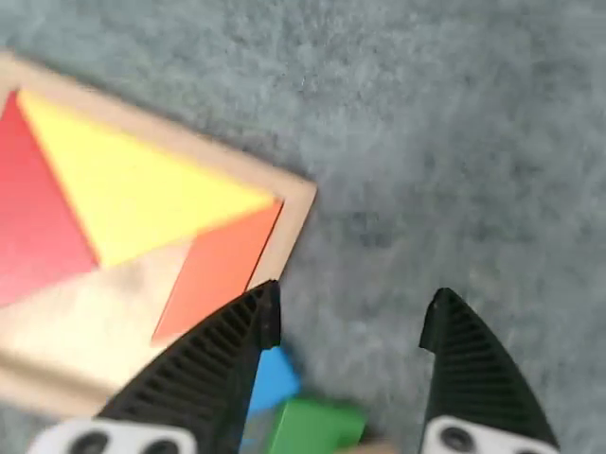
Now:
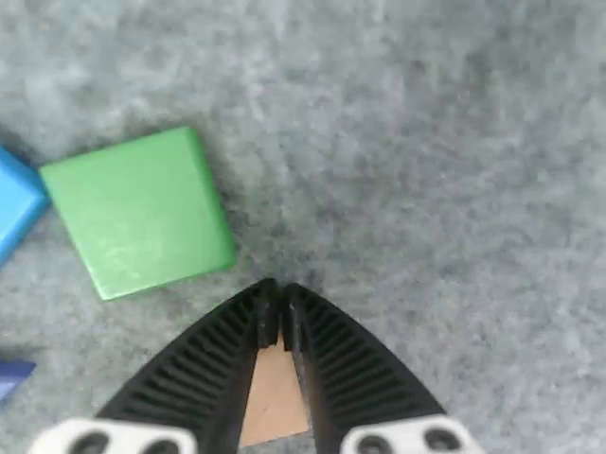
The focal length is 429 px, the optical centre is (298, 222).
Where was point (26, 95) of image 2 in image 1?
[319, 307]
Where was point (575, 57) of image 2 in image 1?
[591, 383]
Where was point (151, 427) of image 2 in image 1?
on the gripper
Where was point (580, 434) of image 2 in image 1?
out of view
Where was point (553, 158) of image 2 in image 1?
[565, 430]
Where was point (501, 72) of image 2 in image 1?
[555, 379]
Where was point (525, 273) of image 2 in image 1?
out of view
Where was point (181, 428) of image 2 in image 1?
on the gripper
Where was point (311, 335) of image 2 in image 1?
on the gripper
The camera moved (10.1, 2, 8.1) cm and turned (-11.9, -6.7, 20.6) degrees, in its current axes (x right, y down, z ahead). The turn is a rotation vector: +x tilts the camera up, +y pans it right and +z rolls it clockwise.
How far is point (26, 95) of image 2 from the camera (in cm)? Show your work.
Match in image 1: (319, 307)
Lens distortion: small
Without the rotation = (319, 307) rotated by (11.9, 6.7, -20.6) degrees = (381, 197)
Parallax in x = 381 - 26 = 355 px
Pixels from centre = 381 - 298 = 83 px
Depth = (focal length * move right - pixels from centre * move ahead) / parallax = (429 * 10.1 - 83 * 8.1) / 355 = (4332.9 - 672.3) / 355 = 3660.6 / 355 = 10.3 cm
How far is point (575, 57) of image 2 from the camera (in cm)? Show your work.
Match in image 1: (591, 383)
Lens distortion: small
Without the rotation = (591, 383) rotated by (11.9, 6.7, -20.6) degrees = (686, 172)
Parallax in y = 172 - 57 = 115 px
Pixels from centre = 172 - 222 = -50 px
Depth = (focal length * move down - pixels from centre * move ahead) / parallax = (429 * 2 - (-50) * 8.1) / 115 = (858 - (-405)) / 115 = 1263 / 115 = 11.0 cm
